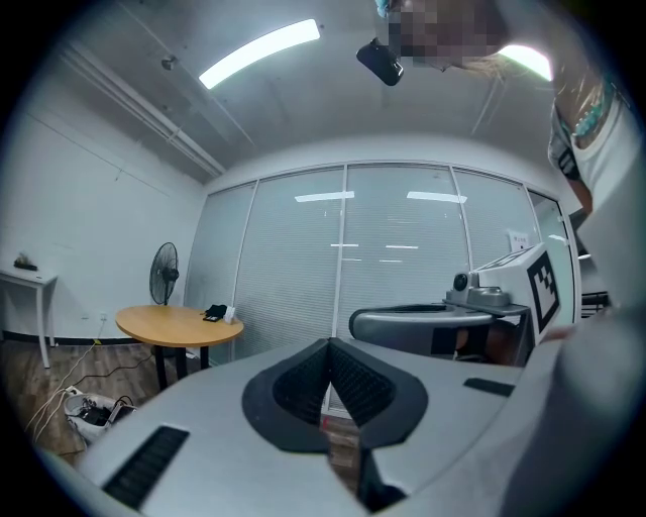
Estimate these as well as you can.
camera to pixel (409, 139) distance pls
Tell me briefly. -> Maybe 131 centimetres.
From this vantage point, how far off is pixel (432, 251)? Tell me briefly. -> The camera is 107 centimetres from pixel (432, 251).
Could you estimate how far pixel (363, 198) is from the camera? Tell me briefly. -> Approximately 131 centimetres.
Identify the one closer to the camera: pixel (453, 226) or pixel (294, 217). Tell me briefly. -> Looks like pixel (453, 226).
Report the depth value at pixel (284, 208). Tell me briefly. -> I'd estimate 150 centimetres.
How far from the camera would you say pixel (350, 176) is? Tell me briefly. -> Roughly 139 centimetres.
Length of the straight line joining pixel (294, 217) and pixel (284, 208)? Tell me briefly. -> About 18 centimetres.
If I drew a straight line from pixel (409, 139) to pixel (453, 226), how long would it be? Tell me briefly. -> 110 centimetres
